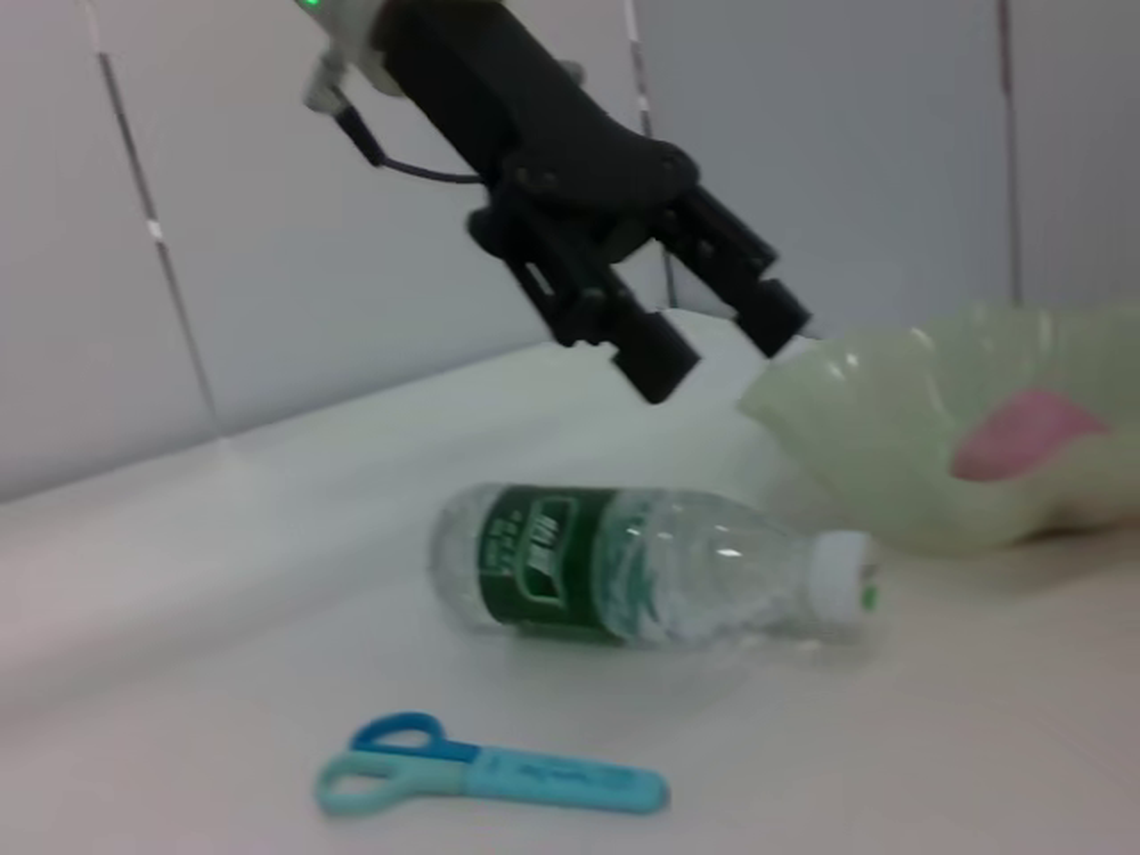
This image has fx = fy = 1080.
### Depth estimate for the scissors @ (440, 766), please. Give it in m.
0.365 meters

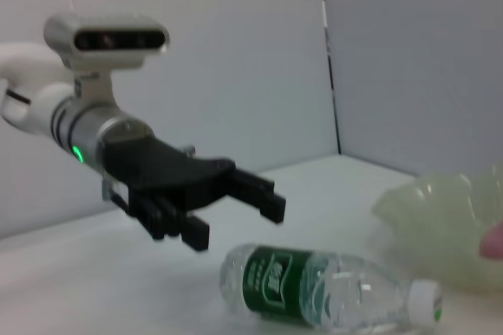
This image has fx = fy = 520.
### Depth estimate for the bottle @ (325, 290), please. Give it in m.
0.402 meters

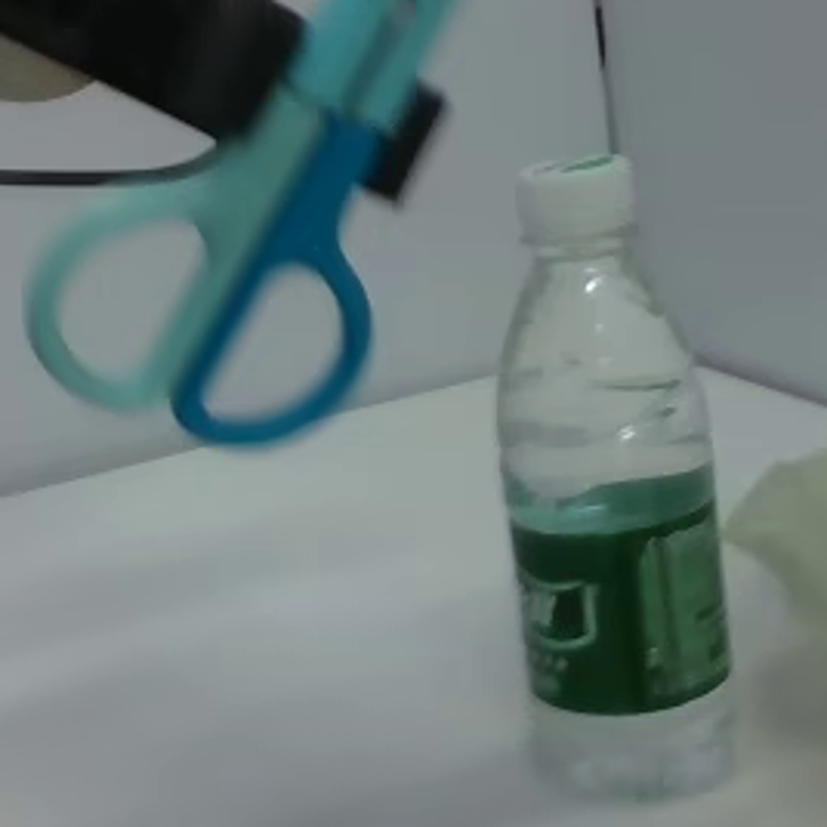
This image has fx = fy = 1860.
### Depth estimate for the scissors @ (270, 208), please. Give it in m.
0.393 meters

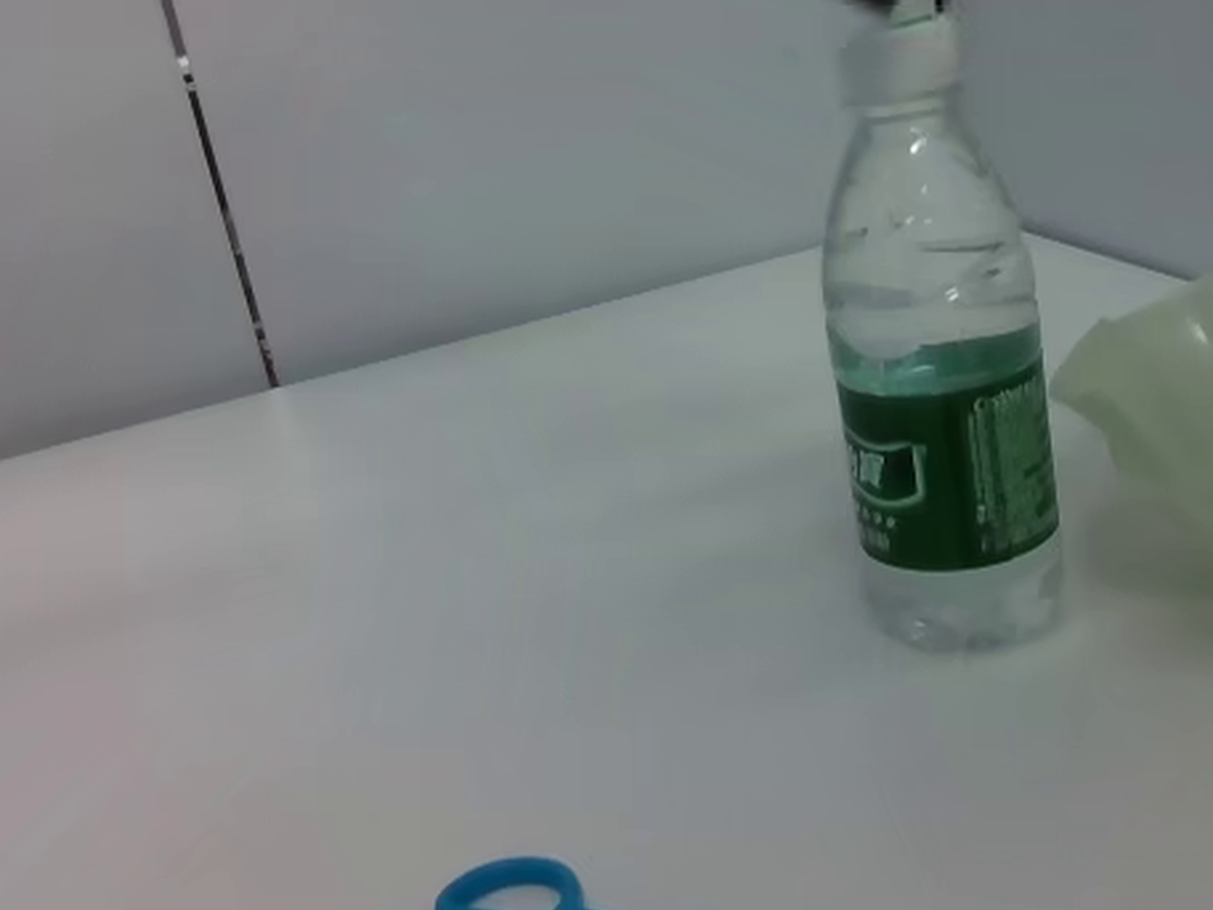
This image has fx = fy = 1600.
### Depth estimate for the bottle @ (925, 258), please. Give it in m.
0.429 meters

